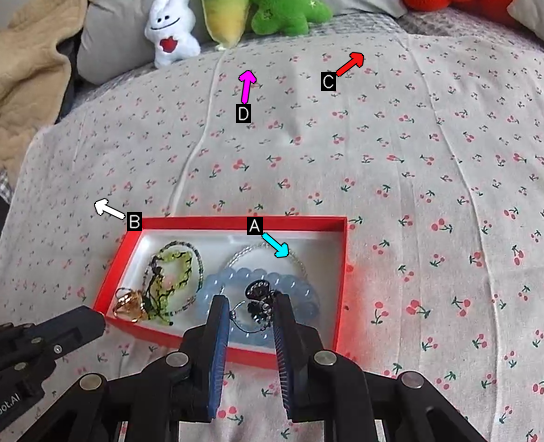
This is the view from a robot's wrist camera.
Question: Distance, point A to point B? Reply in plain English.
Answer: Somewhere around 0.287 m.

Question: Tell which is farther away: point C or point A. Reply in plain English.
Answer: Point C is the farther one.

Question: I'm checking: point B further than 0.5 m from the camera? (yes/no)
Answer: no

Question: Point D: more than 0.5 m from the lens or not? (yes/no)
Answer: no

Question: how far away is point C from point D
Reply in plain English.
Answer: Approximately 0.163 m.

